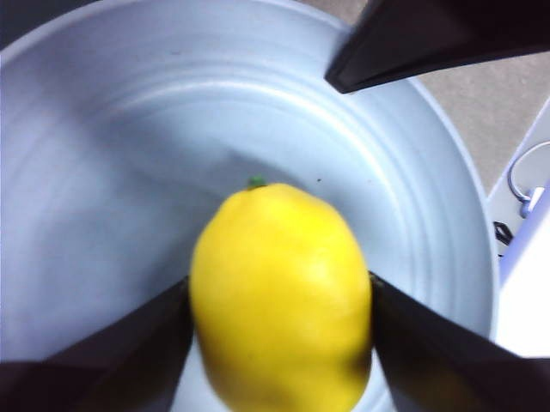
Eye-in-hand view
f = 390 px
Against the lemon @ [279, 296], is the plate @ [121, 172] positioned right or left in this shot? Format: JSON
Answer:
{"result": "left"}
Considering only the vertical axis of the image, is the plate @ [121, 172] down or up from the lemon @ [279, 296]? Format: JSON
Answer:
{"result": "up"}
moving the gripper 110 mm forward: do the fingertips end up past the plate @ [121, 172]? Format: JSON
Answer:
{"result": true}
